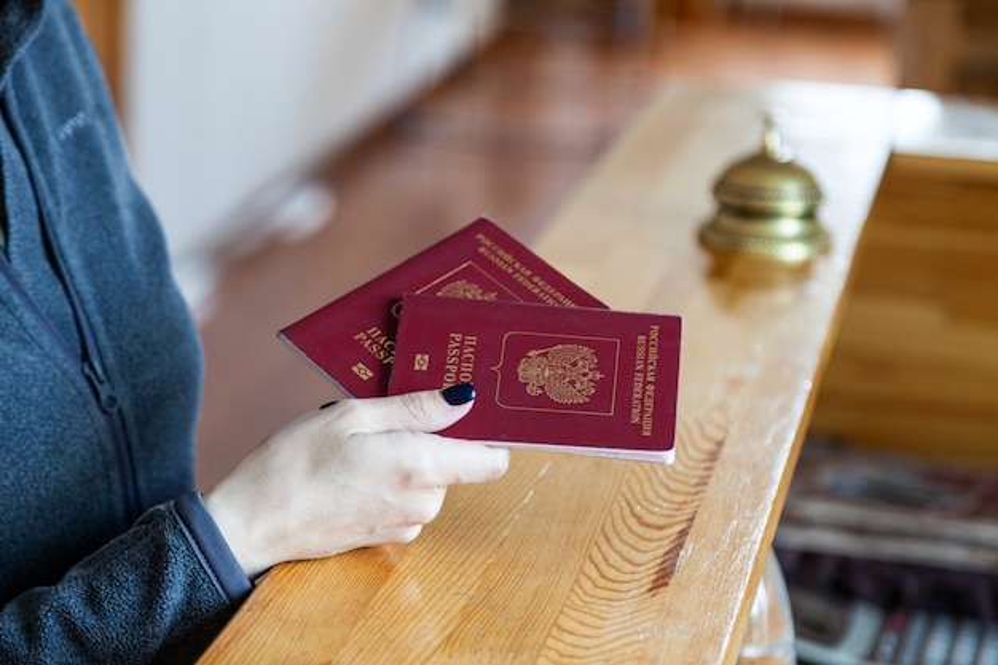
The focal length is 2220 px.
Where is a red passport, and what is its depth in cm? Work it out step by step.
Location: (428, 271)
Opposite edges: (297, 351), (536, 255)
Size in pixels = √((536 − 297)² + (351 − 255)²) = 258 px
Actual size ≈ 11.9 cm
Depth = focal length × actual size / size in pixels = 2220 × 11.9 / 258 = 102.4 cm
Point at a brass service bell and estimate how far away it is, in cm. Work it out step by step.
Location: (767, 206)
Opposite edges: (767, 114), (767, 257)
Size in pixels = 257 − 114 = 143 px
Actual size ≈ 8.8 cm
Depth = focal length × actual size / size in pixels = 2220 × 8.8 / 143 = 136.6 cm
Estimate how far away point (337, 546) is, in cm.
96.8
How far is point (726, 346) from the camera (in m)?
1.228
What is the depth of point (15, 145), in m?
1.127
